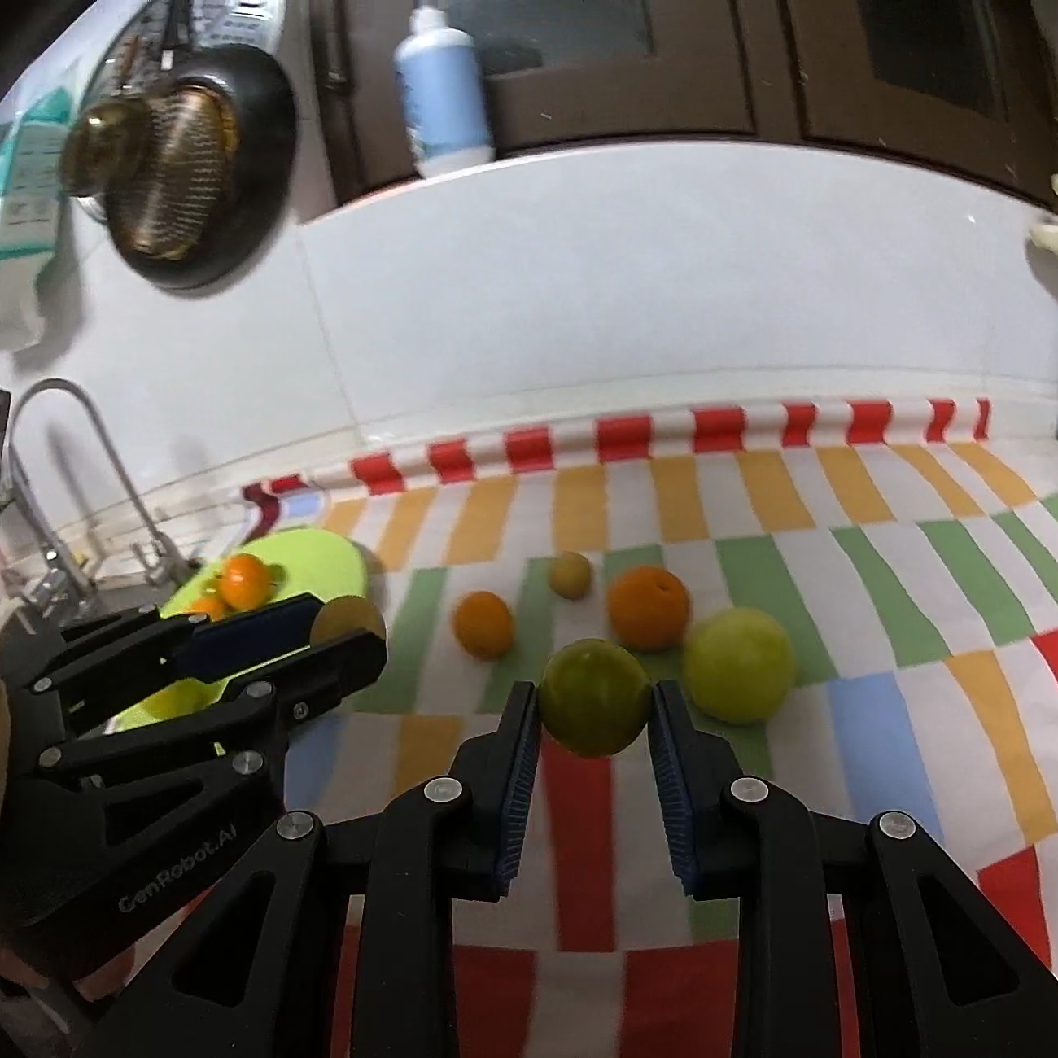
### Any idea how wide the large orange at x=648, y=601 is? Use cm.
A grasp on the large orange at x=648, y=601 requires a jaw opening of about 4.0 cm.

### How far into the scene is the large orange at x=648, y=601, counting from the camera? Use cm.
The z-distance from the camera to the large orange at x=648, y=601 is 23.2 cm.

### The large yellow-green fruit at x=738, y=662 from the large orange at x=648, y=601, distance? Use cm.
A straight line from the large yellow-green fruit at x=738, y=662 to the large orange at x=648, y=601 would be 5.7 cm long.

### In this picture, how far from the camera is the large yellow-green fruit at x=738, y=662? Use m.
The range from the camera to the large yellow-green fruit at x=738, y=662 is 0.191 m.

